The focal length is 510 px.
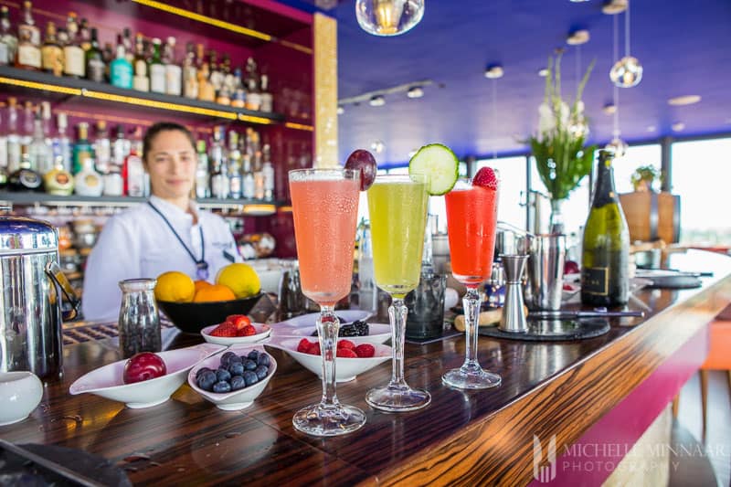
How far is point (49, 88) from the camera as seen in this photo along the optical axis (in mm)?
2594

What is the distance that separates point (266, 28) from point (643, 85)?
5809 mm

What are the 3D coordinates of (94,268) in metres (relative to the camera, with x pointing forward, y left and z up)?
(2.33, 1.23, -0.11)

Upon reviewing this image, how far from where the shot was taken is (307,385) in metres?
0.89

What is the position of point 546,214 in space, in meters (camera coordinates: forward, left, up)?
(2.20, -0.78, 0.13)

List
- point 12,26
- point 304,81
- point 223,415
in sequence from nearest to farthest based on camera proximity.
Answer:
point 223,415
point 12,26
point 304,81

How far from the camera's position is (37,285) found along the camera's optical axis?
3.17 ft

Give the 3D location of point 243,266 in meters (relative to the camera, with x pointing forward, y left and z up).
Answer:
(1.45, 0.34, -0.06)

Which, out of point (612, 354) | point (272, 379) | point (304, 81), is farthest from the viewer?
point (304, 81)

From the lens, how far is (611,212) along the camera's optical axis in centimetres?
175

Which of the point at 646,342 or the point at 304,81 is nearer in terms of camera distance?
the point at 646,342

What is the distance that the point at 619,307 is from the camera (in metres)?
1.62

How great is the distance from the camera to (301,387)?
88 cm

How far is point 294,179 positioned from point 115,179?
7.99 ft

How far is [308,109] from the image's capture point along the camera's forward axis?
3.75 metres

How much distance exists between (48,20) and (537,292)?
3005 mm

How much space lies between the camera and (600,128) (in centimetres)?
1024

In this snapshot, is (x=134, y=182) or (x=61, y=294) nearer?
(x=61, y=294)

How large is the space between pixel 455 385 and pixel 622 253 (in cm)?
109

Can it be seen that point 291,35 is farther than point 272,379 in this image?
Yes

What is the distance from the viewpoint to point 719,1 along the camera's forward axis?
4461 mm

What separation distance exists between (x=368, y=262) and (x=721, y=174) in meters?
12.4

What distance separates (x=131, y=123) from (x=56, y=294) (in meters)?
2.55
